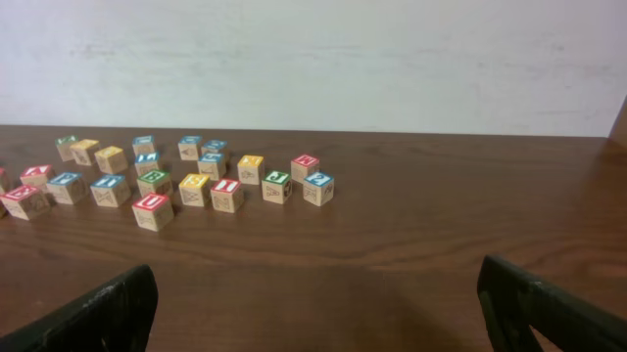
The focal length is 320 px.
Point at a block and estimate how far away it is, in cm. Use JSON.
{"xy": [153, 210], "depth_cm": 35.3}
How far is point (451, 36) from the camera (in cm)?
52.2
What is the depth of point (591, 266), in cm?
32.3
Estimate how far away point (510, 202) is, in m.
0.417
